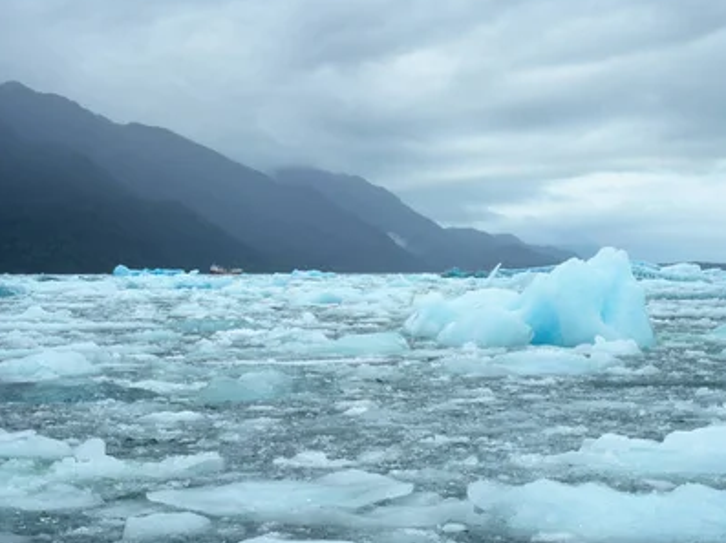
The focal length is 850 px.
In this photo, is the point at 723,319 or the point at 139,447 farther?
the point at 723,319

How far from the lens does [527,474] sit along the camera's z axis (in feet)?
14.0

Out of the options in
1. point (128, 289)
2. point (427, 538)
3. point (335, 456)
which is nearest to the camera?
point (427, 538)

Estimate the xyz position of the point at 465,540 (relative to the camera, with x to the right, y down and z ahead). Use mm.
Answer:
(391, 1028, 3253)

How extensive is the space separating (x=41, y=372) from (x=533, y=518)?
19.5ft

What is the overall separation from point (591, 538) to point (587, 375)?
520 centimetres

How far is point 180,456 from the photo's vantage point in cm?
468

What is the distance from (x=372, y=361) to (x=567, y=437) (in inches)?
176

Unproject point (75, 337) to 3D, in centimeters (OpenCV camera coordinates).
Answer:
(-415, 96, 1232)

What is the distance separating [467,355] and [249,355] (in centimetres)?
256

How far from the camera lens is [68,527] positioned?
3.45 meters

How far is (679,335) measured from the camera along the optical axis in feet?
42.8

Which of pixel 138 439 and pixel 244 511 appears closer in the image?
pixel 244 511

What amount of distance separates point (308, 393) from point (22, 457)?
2801mm

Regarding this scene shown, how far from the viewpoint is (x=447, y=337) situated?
1193 cm

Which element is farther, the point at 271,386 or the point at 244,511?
the point at 271,386

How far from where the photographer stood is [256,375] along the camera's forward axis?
24.2 ft

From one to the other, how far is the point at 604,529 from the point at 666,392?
165 inches

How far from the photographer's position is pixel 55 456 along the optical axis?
15.4ft

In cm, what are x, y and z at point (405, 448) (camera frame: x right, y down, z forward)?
(24, 103, 493)

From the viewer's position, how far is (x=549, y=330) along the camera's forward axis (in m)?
11.6

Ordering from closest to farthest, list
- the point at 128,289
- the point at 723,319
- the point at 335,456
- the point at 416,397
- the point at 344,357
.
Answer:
the point at 335,456 < the point at 416,397 < the point at 344,357 < the point at 723,319 < the point at 128,289

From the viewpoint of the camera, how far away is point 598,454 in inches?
179
